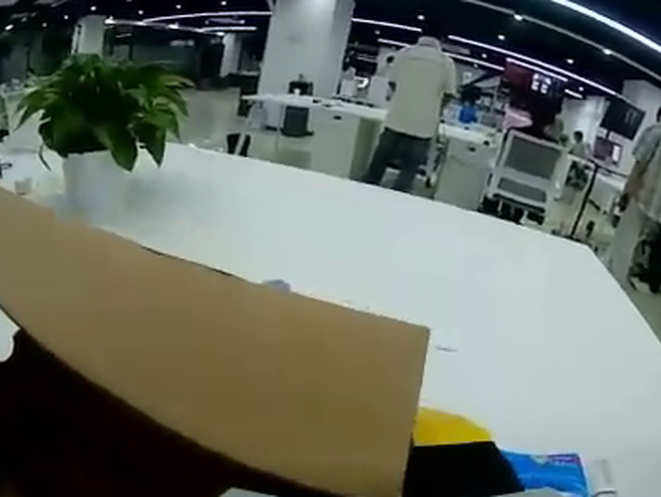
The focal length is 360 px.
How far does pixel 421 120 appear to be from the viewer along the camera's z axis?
2422 millimetres

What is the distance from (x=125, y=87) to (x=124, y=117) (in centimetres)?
5.7

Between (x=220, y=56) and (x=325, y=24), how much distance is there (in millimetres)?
2004

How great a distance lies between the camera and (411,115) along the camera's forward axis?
2.42 metres

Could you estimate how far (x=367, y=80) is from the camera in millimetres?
5266

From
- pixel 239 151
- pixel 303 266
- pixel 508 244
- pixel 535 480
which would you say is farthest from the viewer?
pixel 239 151

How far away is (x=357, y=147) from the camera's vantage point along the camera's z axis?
3.06 metres

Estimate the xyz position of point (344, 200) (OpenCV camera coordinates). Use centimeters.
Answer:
(3.2, -11.6, 85.0)

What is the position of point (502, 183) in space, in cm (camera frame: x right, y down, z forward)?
(122.8, -47.3, 231.5)

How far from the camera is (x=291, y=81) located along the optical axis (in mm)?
4890

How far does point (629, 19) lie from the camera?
2309mm

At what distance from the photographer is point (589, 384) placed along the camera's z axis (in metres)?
0.36

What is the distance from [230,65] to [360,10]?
246.9 cm

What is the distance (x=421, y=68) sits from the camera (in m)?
2.23

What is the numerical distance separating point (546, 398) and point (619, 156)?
3.51 m

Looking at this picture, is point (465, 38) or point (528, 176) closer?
point (528, 176)

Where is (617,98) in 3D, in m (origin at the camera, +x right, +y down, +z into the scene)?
(2.497, -1.360, 2.184)

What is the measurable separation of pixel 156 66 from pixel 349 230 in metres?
0.51

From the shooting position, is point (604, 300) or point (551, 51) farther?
point (551, 51)

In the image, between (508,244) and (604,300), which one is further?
(508,244)

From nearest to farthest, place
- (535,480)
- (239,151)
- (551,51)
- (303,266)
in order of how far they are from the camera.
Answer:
(535,480) < (303,266) < (239,151) < (551,51)

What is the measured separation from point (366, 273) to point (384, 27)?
6129mm

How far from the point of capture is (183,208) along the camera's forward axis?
0.68 m
